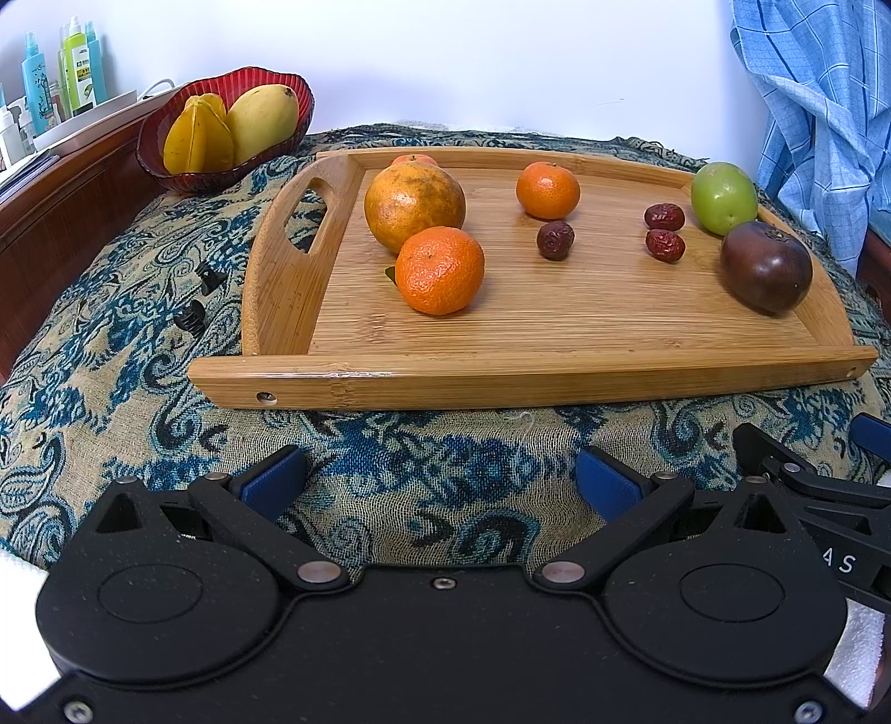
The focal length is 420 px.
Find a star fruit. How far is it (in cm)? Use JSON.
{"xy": [198, 137], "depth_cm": 30.2}
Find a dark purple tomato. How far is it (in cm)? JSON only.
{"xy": [766, 266], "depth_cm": 18.0}
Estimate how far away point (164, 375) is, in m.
0.175
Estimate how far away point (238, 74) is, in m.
0.403
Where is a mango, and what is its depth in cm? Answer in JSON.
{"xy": [262, 120], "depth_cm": 33.5}
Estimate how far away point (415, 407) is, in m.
0.156
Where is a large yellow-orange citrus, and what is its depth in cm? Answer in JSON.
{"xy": [414, 208], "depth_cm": 19.2}
